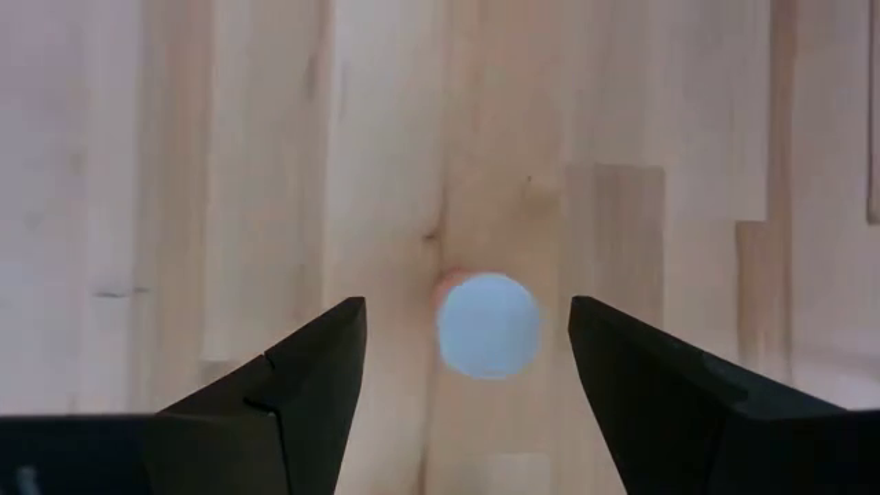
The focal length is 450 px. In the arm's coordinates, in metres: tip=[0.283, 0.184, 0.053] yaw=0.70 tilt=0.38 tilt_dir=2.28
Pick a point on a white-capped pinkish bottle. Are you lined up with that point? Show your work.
White-capped pinkish bottle: pixel (484, 326)
Going straight down, the gripper lands at: (480, 320)
Offset right in the image ~ 0.000 m
Offset up in the image ~ -0.001 m
Image right, in the arm's axes = (cos(yaw), sin(yaw)) = (cos(0.70), sin(0.70)) = (0.765, 0.644)
Image up, in the arm's axes = (-sin(yaw), cos(yaw)) = (-0.644, 0.765)
Move = offset right * image right + offset up * image up = 0.000 * (0.765, 0.644) + (-0.001) * (-0.644, 0.765) = (0.001, -0.001) m
Target = tip + move = (0.283, 0.184) + (0.001, -0.001) = (0.284, 0.183) m
Length of the move = sqrt(0.001**2 + (-0.001)**2) = 0.001 m
Lined up (within 0.02 m)? 0.001 < 0.02, so yes
